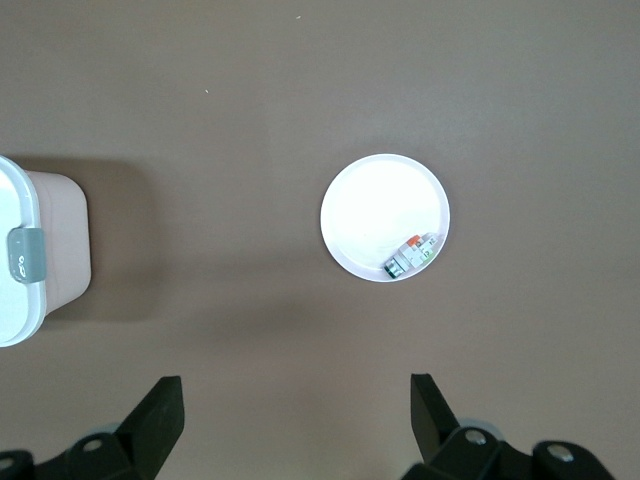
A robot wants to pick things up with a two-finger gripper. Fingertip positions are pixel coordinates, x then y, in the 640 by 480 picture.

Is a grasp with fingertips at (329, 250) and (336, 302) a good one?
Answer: No

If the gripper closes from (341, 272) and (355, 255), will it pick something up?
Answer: Yes

